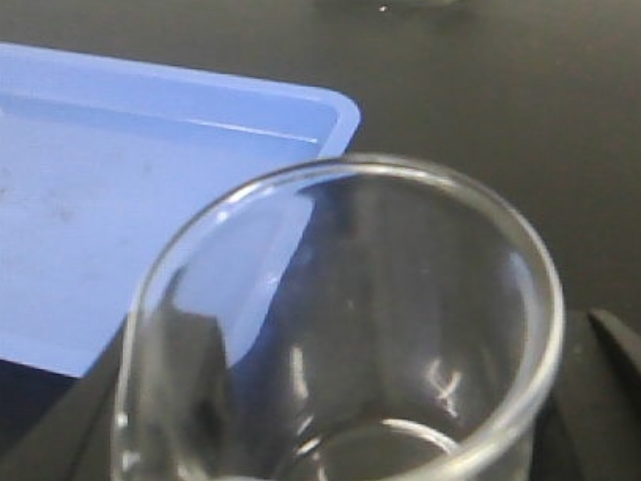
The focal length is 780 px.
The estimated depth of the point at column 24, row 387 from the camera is 392 mm.
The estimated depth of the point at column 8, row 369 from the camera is 401 mm.
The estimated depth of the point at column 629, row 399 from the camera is 93 mm.
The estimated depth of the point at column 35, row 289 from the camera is 441 mm.
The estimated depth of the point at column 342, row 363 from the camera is 131 mm.
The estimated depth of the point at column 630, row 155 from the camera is 516 mm.
